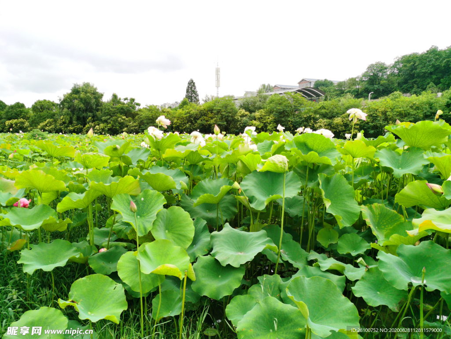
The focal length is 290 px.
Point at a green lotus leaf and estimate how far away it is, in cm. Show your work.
Position in the image: (340, 265)
Edges: (307, 258), (376, 265)
Size in the image = √((376 - 307)² + (265 - 258)²) = 69 px
True size ≈ 44.1 cm
Depth = focal length · true size / size in the image = 290 · 44.1 / 69 = 185.3 cm
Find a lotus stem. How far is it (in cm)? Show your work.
Position in the image: (281, 226)
Edges: (277, 273), (285, 172)
Size in the image = √((285 - 277)² + (273 - 172)²) = 101 px
True size ≈ 65.1 cm
Depth = focal length · true size / size in the image = 290 · 65.1 / 101 = 186.9 cm
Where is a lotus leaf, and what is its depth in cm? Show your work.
Position in the image: (97, 299)
Edges: (58, 299), (127, 303)
Size in the image = √((127 - 58)² + (303 - 299)²) = 69 px
True size ≈ 43.3 cm
Depth = focal length · true size / size in the image = 290 · 43.3 / 69 = 182.0 cm
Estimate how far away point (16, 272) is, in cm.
203.8
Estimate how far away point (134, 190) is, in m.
1.976
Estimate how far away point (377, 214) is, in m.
1.989
